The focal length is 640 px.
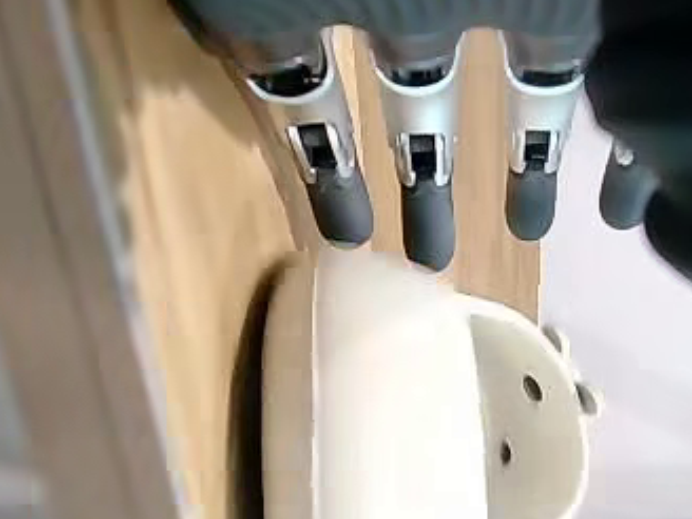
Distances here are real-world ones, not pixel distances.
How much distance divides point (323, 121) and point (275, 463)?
0.06 m

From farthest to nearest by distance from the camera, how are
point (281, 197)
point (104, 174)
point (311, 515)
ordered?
point (281, 197)
point (311, 515)
point (104, 174)

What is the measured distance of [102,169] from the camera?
0.221 ft

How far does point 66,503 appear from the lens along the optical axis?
3.02 inches

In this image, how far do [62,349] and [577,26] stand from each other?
6.4 centimetres

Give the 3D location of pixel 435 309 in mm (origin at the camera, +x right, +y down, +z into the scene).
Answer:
(16, 9, 111)

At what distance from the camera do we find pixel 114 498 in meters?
0.08

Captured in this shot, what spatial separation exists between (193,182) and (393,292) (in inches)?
1.47

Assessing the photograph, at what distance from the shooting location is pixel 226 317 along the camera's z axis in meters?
0.10

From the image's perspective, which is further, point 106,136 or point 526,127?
point 526,127

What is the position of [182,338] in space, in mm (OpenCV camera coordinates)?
(-19, 10, 80)

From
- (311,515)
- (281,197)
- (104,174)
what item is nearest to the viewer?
(104,174)

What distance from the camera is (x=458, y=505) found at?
0.10 metres

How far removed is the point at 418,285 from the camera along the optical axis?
0.11 m

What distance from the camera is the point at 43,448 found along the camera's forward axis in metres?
0.07

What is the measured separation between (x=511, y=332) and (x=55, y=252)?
5.09 inches

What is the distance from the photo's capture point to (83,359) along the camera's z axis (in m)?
0.07

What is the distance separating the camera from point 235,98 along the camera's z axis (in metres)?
0.10

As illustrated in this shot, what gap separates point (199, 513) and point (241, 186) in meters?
0.05

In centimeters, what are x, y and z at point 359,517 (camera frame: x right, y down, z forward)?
(0.2, 3.9, 9.3)

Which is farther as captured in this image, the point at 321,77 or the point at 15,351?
the point at 321,77

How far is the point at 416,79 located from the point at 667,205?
5.7 cm

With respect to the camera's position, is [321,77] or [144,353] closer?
[144,353]
